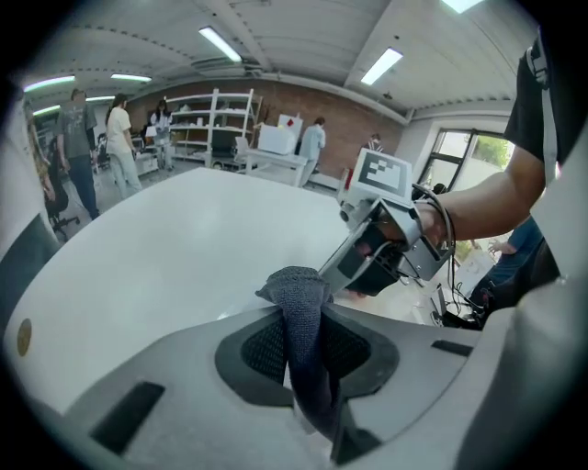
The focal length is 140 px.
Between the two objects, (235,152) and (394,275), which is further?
(235,152)

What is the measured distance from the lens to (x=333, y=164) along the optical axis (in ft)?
12.881

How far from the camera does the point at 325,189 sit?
406.0 centimetres

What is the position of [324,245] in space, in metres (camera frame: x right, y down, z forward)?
(0.059, 0.022, 0.311)

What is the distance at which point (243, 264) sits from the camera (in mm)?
211

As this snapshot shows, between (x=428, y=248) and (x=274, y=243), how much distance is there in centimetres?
24.4

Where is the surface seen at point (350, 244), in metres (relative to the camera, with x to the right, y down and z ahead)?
(0.050, 0.009, 0.129)

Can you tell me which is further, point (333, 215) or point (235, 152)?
point (235, 152)

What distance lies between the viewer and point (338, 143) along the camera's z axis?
3.582m

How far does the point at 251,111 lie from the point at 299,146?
5.762 feet

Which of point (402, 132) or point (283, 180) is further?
point (402, 132)

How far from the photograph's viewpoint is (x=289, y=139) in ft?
4.712

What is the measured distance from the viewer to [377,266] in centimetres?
15.7

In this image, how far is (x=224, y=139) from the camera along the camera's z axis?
113.57 inches

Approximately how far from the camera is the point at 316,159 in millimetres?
2837

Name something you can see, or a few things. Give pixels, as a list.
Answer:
- dark cloth (300, 298)

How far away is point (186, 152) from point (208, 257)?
5.355m

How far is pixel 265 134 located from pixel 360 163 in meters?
1.640
